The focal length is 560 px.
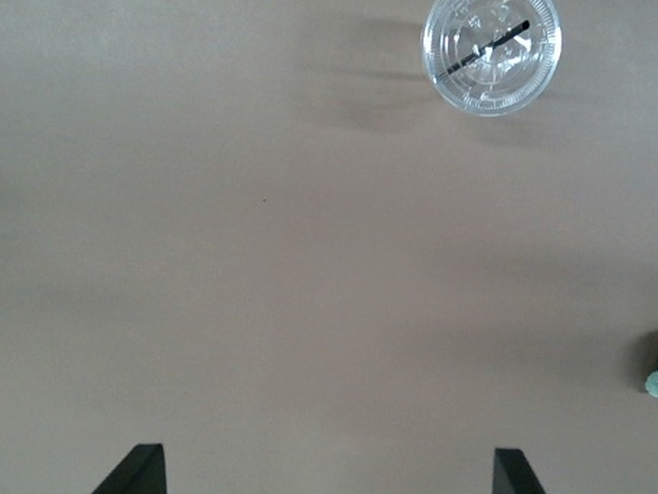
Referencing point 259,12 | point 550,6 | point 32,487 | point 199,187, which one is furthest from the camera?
point 32,487

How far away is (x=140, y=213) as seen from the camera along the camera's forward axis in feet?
1.87

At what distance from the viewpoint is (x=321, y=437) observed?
24.41 inches

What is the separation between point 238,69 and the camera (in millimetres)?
534

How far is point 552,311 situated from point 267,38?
398mm

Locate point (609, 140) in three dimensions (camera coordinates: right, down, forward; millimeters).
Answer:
(278, -106, 532)

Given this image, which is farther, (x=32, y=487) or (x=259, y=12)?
(x=32, y=487)

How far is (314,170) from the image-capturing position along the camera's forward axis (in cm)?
55.3

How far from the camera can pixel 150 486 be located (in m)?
0.14

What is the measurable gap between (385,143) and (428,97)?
6.0 cm

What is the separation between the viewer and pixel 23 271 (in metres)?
0.59

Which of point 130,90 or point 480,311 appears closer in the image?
point 130,90

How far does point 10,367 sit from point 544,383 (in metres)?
0.58

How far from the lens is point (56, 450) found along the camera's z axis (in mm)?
638

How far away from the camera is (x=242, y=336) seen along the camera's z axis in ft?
1.96

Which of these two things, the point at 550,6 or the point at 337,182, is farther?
the point at 337,182

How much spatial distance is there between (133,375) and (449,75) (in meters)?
0.45

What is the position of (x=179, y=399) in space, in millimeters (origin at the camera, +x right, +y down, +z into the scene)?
(-162, 167, 617)

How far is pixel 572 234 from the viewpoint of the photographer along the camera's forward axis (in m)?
0.56

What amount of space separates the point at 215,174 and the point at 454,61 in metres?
0.26

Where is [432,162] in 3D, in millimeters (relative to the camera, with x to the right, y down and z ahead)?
(103, -84, 546)

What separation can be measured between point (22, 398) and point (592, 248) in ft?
2.07

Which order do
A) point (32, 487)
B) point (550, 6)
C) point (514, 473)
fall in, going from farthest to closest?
point (32, 487), point (550, 6), point (514, 473)
